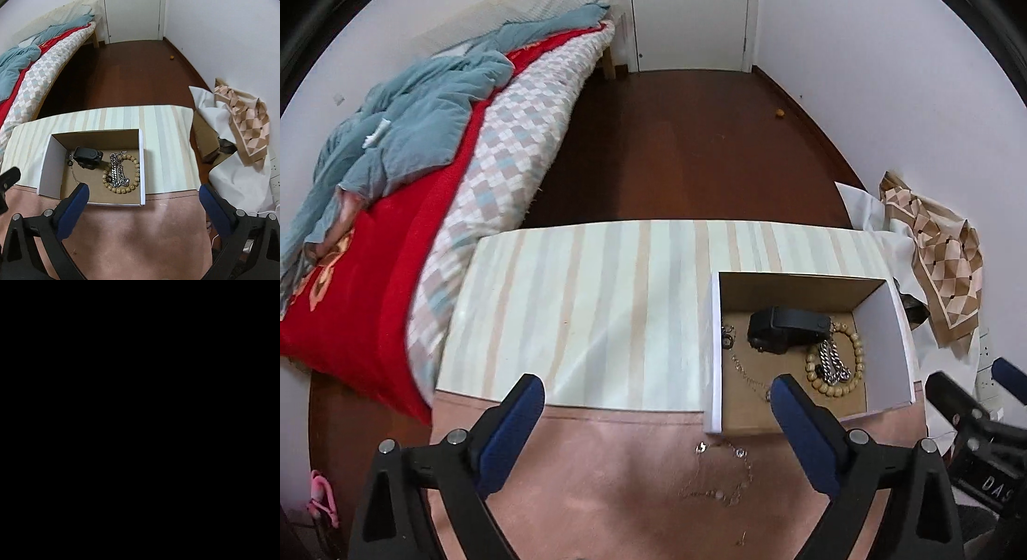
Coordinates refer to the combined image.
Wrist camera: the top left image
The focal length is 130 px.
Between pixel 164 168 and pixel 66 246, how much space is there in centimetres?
26.5

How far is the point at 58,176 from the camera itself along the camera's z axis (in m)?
0.23

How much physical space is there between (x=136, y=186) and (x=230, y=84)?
0.86 metres

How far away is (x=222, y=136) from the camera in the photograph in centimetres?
56.6

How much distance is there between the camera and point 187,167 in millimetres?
252

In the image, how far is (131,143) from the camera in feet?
0.83

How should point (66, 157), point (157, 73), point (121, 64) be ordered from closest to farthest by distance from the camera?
point (66, 157)
point (157, 73)
point (121, 64)

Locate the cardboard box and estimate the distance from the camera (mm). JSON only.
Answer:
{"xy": [47, 166], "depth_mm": 194}

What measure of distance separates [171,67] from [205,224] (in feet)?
4.54

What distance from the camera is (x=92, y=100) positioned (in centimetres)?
98.2

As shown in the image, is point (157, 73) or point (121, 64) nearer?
point (157, 73)

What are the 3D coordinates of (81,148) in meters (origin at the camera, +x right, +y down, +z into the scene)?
(-0.104, 0.014, 0.221)

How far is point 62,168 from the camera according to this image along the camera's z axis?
0.808 ft

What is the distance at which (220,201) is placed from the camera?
0.07 m

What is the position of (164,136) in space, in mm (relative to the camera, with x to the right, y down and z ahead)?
(53, -9, 289)

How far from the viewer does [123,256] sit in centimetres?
16.8

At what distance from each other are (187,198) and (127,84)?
1043 millimetres

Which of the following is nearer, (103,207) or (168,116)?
(103,207)
